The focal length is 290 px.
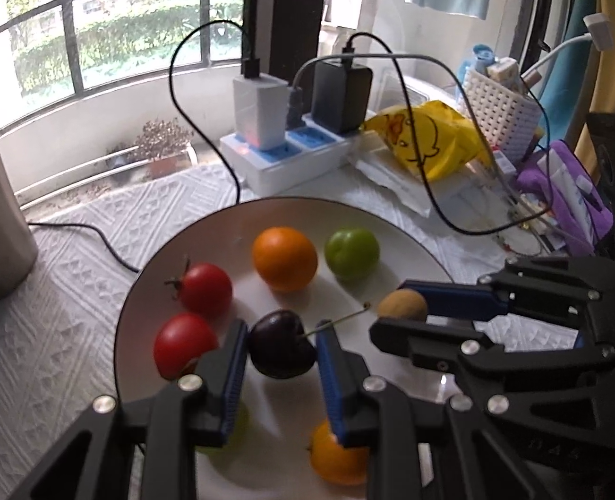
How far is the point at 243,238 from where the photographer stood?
6.62 inches

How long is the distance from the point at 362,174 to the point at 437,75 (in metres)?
2.001

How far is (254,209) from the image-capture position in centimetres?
17.2

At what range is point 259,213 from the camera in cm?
17.3

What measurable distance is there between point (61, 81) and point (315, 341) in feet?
5.922

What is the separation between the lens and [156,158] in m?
1.336

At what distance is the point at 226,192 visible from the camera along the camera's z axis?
227mm

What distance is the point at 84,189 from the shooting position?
1.237 meters

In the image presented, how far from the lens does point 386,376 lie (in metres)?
0.136

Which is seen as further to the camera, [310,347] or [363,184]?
[363,184]

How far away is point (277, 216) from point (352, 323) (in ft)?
0.256

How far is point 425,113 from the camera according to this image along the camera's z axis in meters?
0.221

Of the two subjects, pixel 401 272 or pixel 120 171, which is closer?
pixel 401 272

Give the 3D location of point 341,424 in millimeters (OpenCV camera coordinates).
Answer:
(10, 48, 69)

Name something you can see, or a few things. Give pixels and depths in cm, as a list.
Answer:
- green fruit [352, 247]: 15.8 cm
- dark cherry [279, 350]: 10.7 cm
- white plate [399, 245]: 17.3 cm

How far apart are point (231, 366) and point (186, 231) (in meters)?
0.092

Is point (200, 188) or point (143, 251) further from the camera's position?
point (200, 188)

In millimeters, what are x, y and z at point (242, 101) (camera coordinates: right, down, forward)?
(-50, -121, 208)
